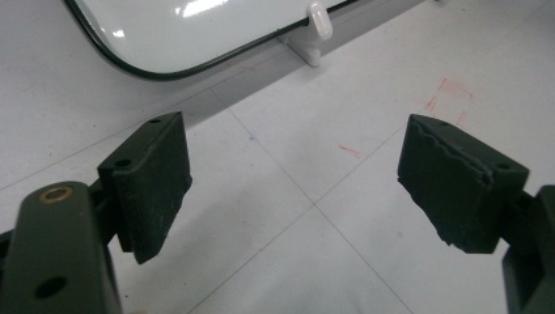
Camera distance of the spot at pixel 334,29? Measure in centimeters.
22.0cm
Camera distance of the spot at pixel 504,185? Measure in centimeters.
6.8cm
Camera distance of the spot at pixel 299,245? Measure in centimeters.
13.6cm
Camera distance of the spot at pixel 488,264? Measure in centimeters.
14.9cm
Camera distance of the spot at pixel 142,134? Measure in centimeters.
8.8cm
